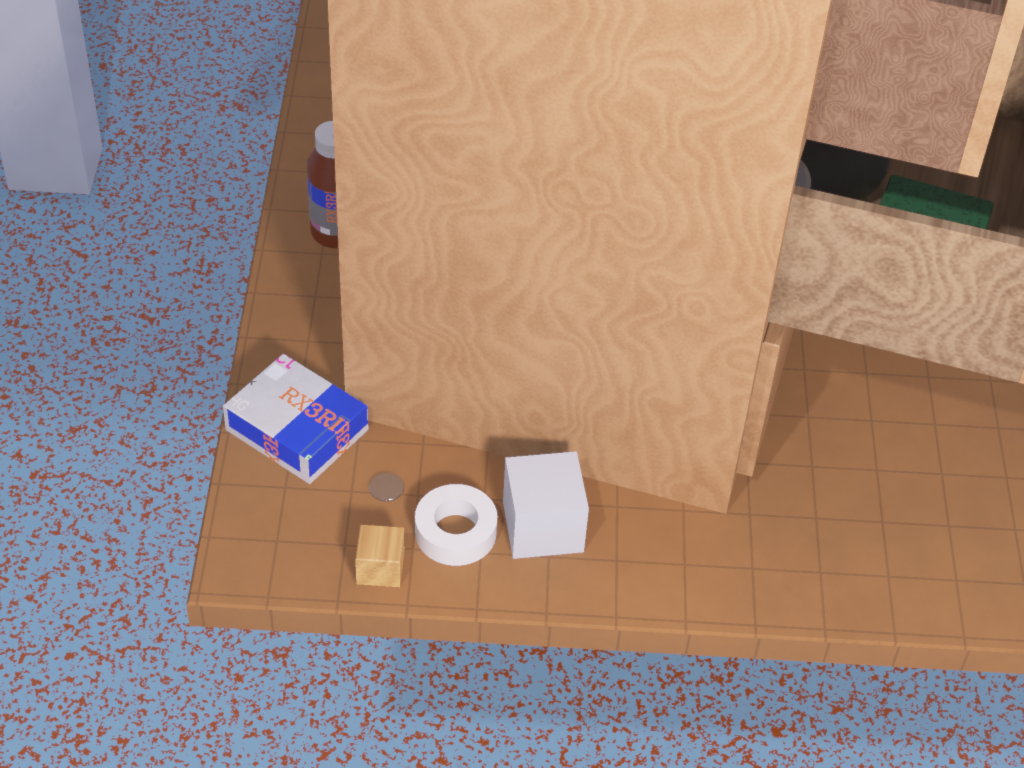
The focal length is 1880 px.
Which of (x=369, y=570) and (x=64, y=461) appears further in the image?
(x=64, y=461)

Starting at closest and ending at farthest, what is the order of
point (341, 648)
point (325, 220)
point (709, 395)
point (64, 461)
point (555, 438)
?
point (709, 395) → point (555, 438) → point (325, 220) → point (341, 648) → point (64, 461)

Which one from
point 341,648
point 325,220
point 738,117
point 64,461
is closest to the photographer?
point 738,117

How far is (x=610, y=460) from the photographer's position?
1.386 meters

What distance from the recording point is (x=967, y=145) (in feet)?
3.658

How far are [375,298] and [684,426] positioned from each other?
0.777 feet

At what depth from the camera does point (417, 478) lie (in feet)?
4.599

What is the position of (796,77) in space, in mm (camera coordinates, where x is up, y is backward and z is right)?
(177, -1085, 164)

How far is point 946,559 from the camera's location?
1.371 metres

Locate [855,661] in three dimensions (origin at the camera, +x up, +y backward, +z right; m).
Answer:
(-0.197, -1.338, 0.244)

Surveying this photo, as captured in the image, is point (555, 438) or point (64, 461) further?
point (64, 461)

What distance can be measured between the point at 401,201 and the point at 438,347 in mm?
137

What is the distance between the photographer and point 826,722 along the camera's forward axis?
2252mm

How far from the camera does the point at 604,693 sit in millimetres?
2267

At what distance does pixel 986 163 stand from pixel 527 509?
16.72 inches

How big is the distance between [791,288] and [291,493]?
40.3 cm

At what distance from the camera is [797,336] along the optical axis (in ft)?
4.961

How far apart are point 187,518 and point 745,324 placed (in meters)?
1.323

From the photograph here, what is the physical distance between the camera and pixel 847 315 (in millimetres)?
1247

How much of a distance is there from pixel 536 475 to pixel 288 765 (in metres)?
0.967

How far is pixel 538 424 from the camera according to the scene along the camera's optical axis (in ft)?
4.528

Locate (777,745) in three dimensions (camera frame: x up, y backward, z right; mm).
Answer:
(-428, -2229, 314)
